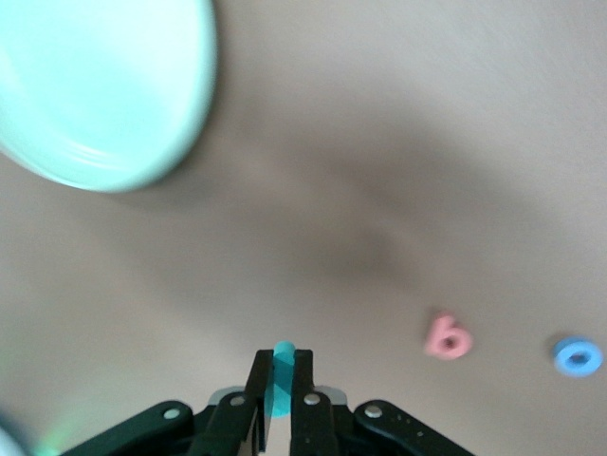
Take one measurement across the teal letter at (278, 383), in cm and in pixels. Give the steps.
True span ≈ 3.2 cm
Opposite edges: (275, 417), (282, 341)
Apparent span = sqrt((282 - 275)^2 + (417 - 341)^2) = 76 px
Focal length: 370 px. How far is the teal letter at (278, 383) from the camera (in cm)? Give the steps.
Distance from the camera = focal length * true span / apparent span = 370 * 3.2 / 76 = 15.6 cm
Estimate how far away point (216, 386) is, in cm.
33.4
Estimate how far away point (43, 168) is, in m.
0.254
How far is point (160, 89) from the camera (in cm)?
23.1
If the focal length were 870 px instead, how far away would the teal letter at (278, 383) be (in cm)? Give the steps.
Distance from the camera = focal length * true span / apparent span = 870 * 3.2 / 76 = 36.6 cm
